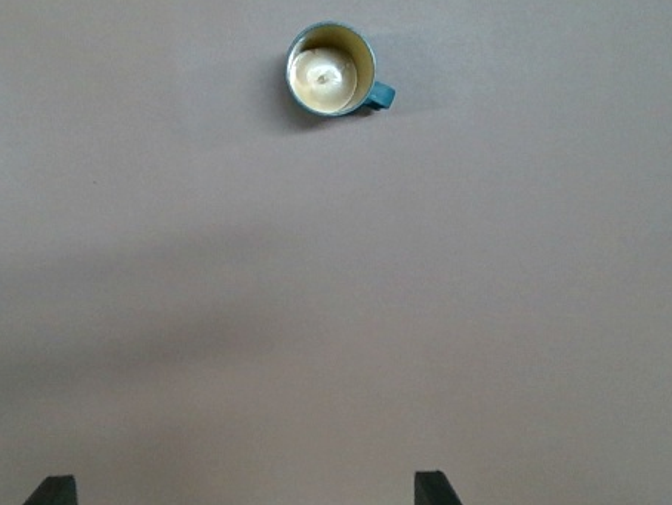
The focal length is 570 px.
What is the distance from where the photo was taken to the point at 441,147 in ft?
2.08

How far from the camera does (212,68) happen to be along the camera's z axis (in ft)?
1.96

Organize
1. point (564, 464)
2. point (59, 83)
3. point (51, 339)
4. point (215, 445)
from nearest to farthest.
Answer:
point (59, 83), point (51, 339), point (215, 445), point (564, 464)

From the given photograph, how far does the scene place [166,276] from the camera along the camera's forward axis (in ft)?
2.08

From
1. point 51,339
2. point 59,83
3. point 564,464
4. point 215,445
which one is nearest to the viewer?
point 59,83

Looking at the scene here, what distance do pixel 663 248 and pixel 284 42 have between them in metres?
0.48

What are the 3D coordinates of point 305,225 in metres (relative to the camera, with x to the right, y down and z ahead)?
(-0.035, -0.029, 0.639)

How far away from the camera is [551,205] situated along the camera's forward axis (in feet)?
2.16

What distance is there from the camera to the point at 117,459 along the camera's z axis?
0.67 metres

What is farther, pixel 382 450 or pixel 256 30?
pixel 382 450

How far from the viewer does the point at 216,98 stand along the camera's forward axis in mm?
604

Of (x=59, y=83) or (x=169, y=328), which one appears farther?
(x=169, y=328)

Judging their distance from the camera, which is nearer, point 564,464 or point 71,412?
point 71,412

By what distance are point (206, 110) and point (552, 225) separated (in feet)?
1.32

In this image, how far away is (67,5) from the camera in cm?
57.1

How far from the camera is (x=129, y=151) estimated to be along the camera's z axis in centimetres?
60.6

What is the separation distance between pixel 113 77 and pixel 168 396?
0.36m

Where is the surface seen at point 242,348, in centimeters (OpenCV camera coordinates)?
(-11.0, 11.2, 66.0)

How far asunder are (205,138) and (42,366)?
0.33m

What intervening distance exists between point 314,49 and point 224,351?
1.143ft

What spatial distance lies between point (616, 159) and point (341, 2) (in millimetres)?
343

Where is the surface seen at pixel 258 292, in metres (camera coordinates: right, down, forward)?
(-0.089, 0.046, 0.649)

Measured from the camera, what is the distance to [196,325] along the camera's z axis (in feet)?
2.13
